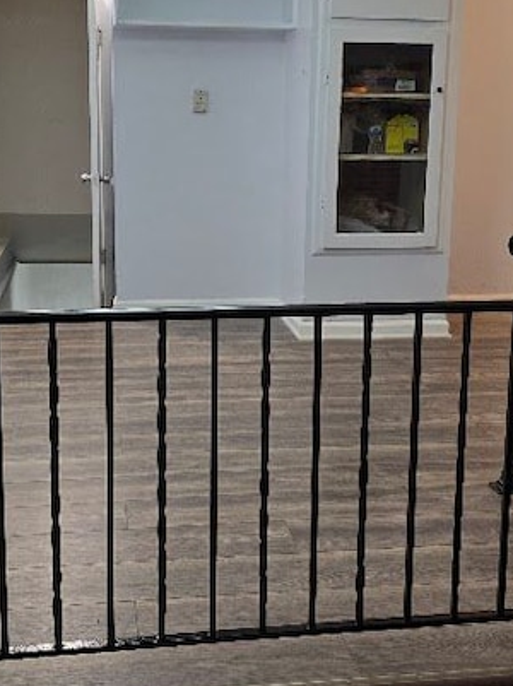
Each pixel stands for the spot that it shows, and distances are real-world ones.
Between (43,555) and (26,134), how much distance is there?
530cm

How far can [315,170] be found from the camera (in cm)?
468

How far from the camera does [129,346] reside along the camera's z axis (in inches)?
185

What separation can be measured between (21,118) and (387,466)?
5.08 metres

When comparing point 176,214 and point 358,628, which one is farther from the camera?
point 176,214

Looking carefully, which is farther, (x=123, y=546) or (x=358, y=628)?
(x=123, y=546)

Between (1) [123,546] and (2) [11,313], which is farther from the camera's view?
(1) [123,546]

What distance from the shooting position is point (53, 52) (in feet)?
23.2

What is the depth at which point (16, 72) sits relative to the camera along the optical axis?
23.3 ft

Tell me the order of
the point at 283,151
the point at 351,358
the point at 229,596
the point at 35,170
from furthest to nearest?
the point at 35,170 > the point at 283,151 > the point at 351,358 > the point at 229,596

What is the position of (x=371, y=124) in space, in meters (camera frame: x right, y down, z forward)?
(0.58, -1.11, 4.69)

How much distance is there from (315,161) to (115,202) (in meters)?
1.29

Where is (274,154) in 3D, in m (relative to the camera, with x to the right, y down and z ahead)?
(0.10, -1.09, 5.35)

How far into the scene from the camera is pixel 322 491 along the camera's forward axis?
299cm

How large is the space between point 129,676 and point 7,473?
1.21 metres

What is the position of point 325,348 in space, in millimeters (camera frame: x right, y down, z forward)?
(343, 20, 4699)

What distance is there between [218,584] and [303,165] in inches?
114

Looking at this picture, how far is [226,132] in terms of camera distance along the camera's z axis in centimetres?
529

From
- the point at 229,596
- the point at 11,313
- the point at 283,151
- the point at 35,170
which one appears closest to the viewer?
the point at 11,313

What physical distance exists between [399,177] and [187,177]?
1.26 m

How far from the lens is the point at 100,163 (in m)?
5.32

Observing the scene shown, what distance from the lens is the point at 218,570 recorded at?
249 cm

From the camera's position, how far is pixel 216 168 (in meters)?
5.32
